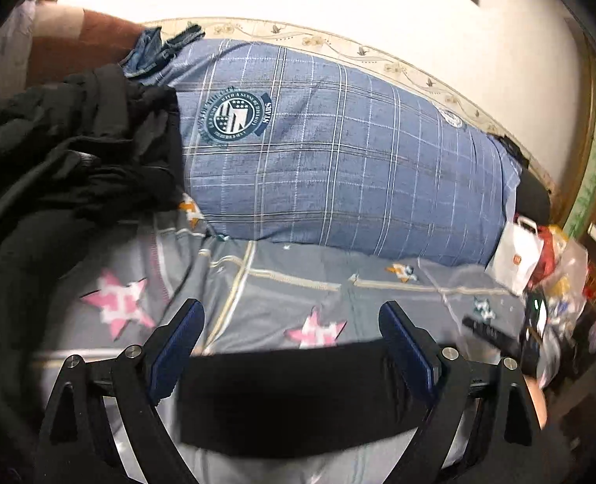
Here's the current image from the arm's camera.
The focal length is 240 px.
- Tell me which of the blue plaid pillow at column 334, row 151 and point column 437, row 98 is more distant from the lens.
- Point column 437, row 98.
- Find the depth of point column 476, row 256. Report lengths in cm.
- Roughly 68.7 cm.
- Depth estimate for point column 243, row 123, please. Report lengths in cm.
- Roughly 46.5 cm.
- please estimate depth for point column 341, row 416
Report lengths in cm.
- Roughly 23.0 cm.
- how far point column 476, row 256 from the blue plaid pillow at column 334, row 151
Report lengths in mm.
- Roughly 641 mm.
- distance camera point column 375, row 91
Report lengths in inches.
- Roughly 19.8 in.
